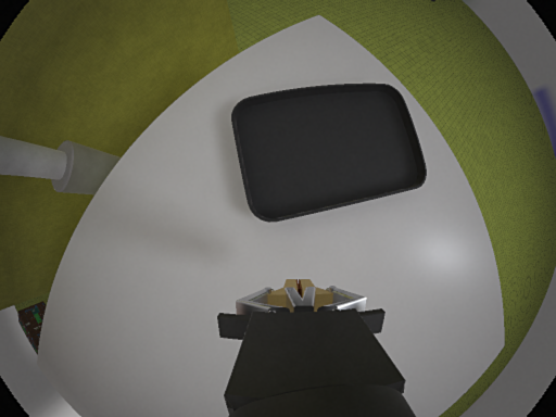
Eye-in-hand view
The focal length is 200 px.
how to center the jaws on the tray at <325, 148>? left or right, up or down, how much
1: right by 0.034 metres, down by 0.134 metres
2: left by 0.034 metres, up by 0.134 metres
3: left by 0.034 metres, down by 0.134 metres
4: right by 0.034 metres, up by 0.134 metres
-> 4
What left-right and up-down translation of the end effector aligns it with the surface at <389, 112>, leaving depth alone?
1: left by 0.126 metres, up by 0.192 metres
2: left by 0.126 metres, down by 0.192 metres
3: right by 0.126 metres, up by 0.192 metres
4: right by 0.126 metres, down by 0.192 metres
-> 3
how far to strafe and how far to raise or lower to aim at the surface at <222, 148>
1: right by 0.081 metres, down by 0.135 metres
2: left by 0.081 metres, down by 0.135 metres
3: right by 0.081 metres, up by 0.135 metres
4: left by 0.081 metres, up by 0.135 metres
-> 4
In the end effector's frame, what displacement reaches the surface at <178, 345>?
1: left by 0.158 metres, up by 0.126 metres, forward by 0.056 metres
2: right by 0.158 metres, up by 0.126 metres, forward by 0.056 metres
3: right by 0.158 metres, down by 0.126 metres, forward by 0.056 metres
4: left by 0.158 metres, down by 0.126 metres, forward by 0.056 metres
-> 4
